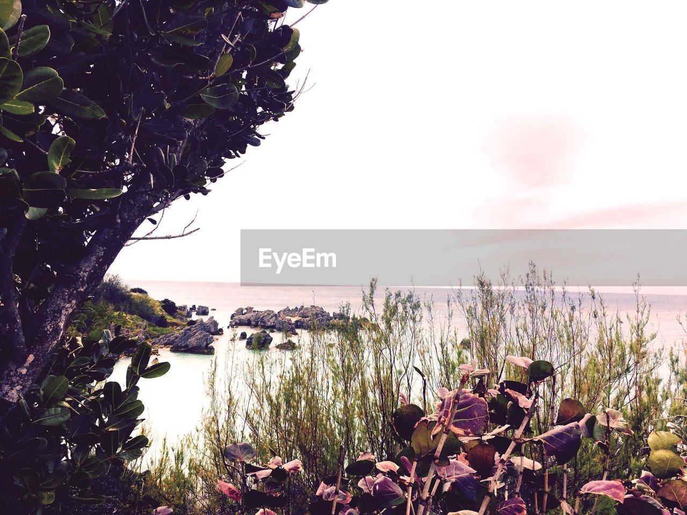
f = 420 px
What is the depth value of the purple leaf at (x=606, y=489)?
Looks like 40.8 in.

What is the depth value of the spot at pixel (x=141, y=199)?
Looks like 50.9 in.

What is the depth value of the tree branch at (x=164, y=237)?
Looks like 56.8 in.

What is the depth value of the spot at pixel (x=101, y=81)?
Looks like 47.1 in.

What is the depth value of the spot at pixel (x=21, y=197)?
Looks like 42.4 in.

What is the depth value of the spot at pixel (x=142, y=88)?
Looks like 47.5 in.

